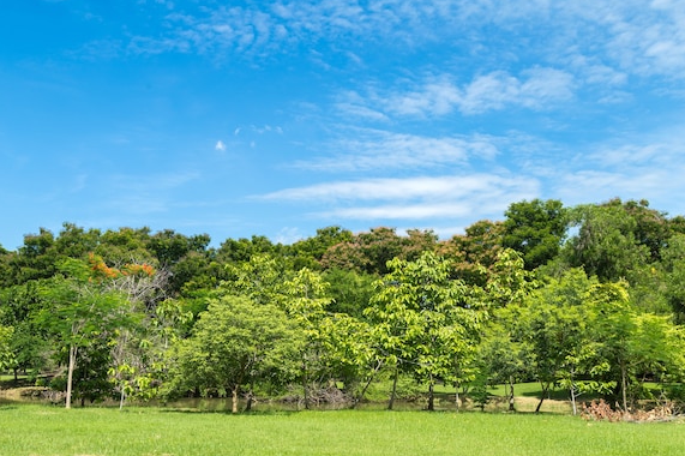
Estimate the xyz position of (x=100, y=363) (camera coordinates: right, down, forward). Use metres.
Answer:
(-12.07, 6.73, 29.76)

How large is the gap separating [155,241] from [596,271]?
4210cm

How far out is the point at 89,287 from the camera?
28.7 m

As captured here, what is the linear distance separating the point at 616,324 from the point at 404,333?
8.86 meters

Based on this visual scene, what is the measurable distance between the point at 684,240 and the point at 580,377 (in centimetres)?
1420

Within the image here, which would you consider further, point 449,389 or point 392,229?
point 392,229

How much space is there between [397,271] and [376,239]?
2858 centimetres

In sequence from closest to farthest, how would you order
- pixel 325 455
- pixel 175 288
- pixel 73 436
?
pixel 325 455, pixel 73 436, pixel 175 288

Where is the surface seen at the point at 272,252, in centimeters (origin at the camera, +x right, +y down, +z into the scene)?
(-668, 237, 5755)

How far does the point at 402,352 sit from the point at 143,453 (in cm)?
1555

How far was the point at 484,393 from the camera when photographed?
28.8m

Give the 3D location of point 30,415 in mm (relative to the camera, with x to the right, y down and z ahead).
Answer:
(-11103, 6686, 21225)

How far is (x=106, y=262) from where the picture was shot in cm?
5135

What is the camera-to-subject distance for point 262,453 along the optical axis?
13000 mm

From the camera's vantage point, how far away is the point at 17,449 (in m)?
13.0

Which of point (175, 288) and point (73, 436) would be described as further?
point (175, 288)

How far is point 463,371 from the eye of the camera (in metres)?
26.8

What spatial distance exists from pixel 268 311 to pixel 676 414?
18067mm

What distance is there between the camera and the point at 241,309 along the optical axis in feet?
81.4

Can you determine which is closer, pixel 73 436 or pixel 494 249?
pixel 73 436

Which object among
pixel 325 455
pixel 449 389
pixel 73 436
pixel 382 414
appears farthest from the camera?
pixel 449 389

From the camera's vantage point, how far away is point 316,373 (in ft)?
96.5

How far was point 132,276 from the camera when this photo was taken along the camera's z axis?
3710 cm
